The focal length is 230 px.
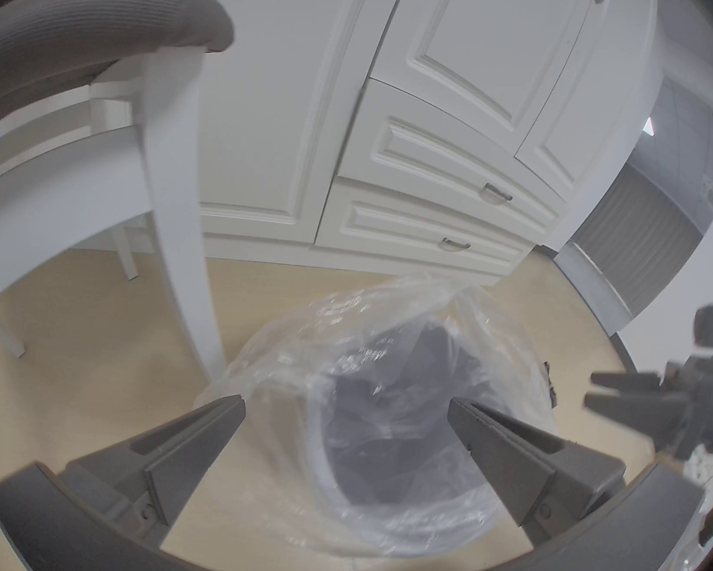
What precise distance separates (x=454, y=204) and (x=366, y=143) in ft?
0.870

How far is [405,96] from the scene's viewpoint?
312 millimetres

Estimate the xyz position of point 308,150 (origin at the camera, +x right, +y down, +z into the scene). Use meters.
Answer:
(-0.084, -0.243, 0.365)

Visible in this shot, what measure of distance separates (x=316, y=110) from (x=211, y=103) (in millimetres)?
174

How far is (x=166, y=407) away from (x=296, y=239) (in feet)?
1.388

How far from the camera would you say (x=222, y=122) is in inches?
11.26

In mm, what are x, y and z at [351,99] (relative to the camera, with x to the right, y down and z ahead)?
(-5, -309, 313)

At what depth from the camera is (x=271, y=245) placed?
51.4 centimetres

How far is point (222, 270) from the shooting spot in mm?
486

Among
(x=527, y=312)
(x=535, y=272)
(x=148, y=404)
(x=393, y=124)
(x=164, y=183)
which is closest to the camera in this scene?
(x=164, y=183)

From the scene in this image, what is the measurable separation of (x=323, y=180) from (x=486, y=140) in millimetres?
357

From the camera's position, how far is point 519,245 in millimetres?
703

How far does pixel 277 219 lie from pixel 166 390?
39.1 centimetres

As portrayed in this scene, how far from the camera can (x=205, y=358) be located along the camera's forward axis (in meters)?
0.185

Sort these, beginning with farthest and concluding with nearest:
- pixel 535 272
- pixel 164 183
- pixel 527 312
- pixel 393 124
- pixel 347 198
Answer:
1. pixel 535 272
2. pixel 527 312
3. pixel 347 198
4. pixel 393 124
5. pixel 164 183

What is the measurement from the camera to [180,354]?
0.325 m

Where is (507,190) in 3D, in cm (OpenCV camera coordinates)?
(38.9, -24.5, 49.5)

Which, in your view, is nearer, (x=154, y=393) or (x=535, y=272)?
(x=154, y=393)

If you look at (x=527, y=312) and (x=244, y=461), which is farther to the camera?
(x=527, y=312)

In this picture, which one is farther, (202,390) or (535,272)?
(535,272)

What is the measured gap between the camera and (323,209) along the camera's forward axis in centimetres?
47.2

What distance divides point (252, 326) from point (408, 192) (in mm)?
429

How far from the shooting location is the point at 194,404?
281mm
